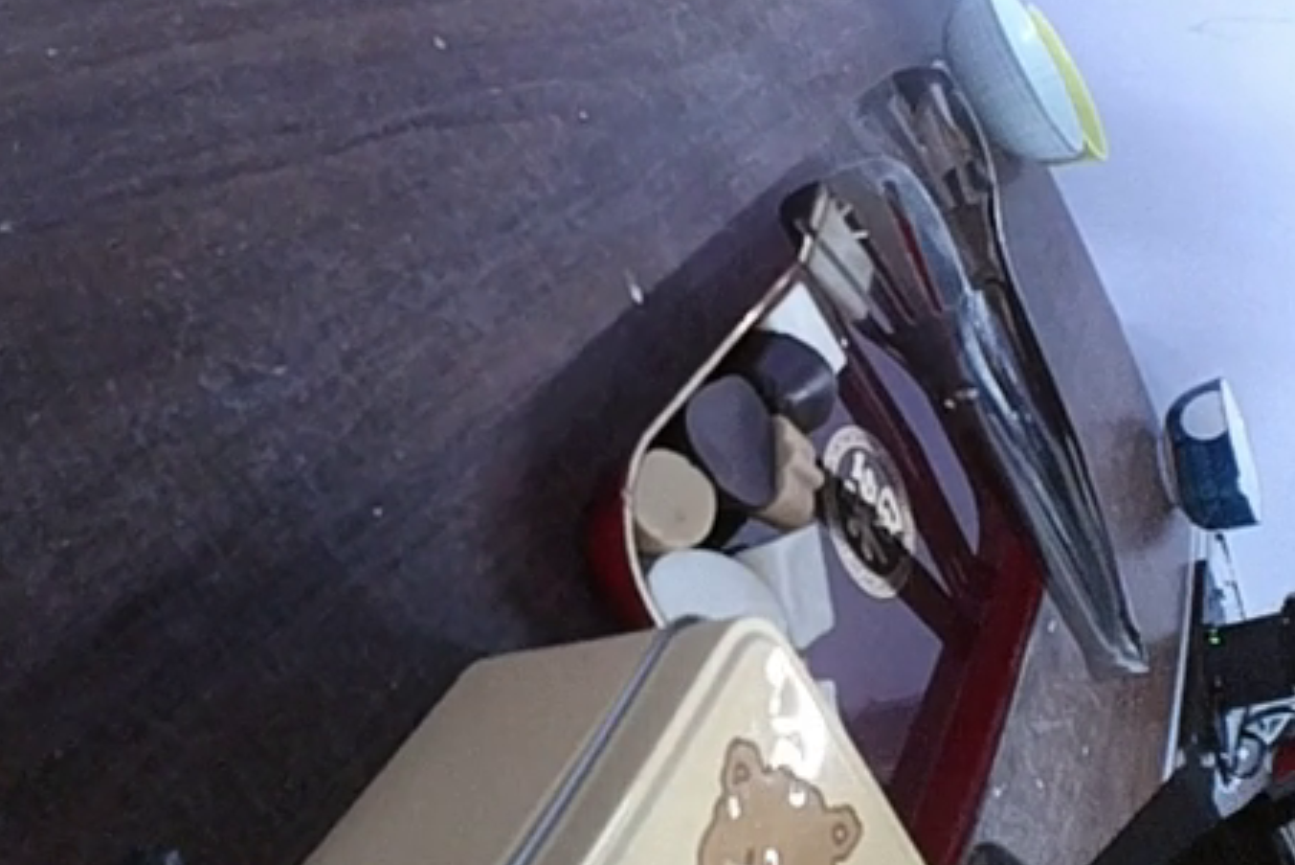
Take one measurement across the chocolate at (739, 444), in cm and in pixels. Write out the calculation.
Real size ≈ 2.9 cm
Edge pixels: (701, 391), (770, 487)
Apparent size = √((770 − 701)² + (487 − 391)²) = 118 px
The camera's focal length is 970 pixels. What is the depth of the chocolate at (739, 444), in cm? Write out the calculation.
Depth = focal length × real size / apparent size = 970 × 2.9 / 118 = 23.8 cm
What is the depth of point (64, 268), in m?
0.149
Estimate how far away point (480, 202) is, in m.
0.221
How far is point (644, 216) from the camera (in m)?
0.264
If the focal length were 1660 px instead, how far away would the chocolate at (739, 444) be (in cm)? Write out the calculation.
Depth = focal length × real size / apparent size = 1660 × 2.9 / 118 = 40.8 cm
